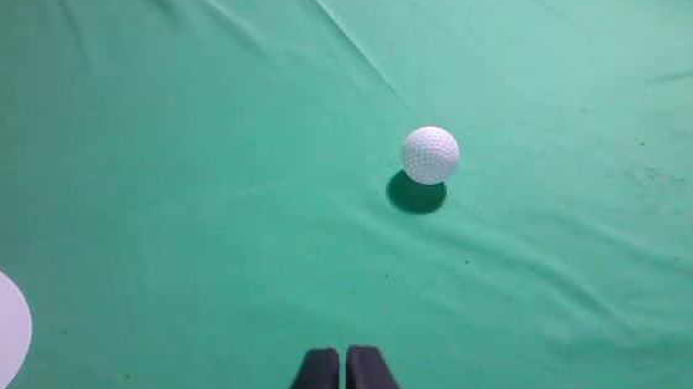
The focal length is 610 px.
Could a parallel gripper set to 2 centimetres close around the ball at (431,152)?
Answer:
no
